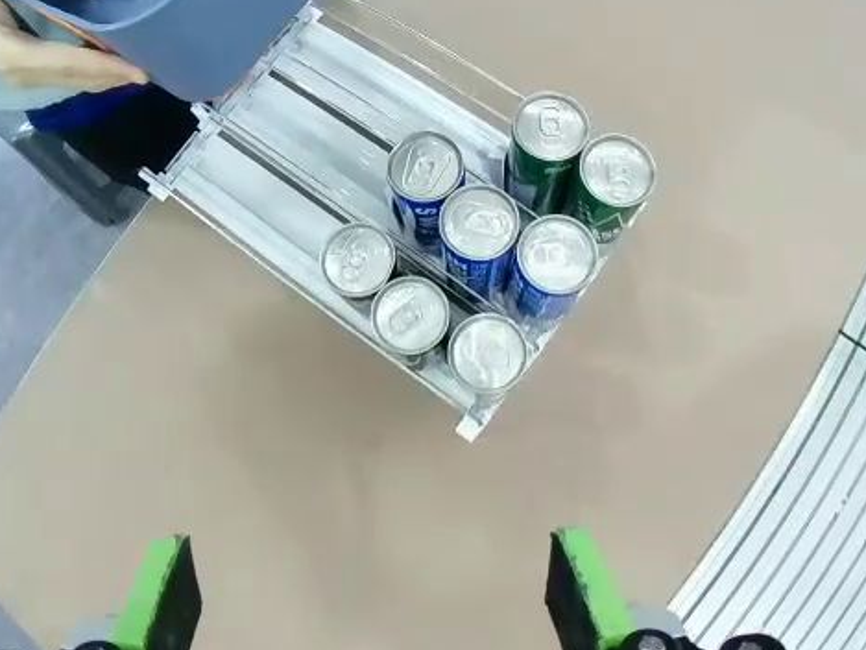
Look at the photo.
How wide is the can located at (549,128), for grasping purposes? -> 4 centimetres.
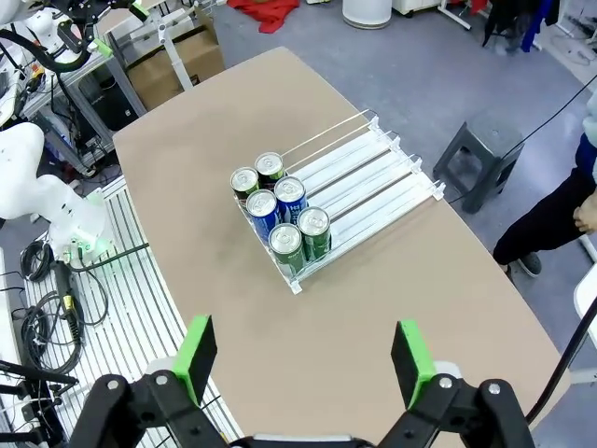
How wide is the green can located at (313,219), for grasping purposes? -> 4 centimetres.
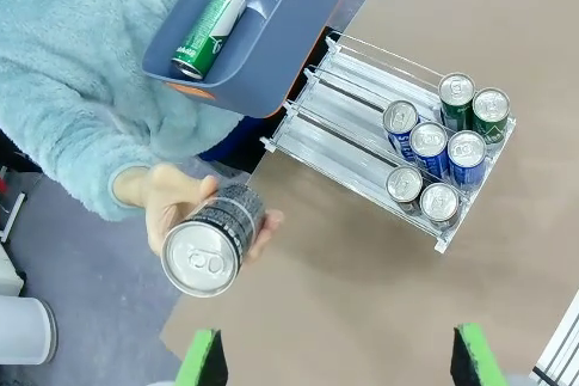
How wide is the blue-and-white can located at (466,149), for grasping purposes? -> 5 centimetres.
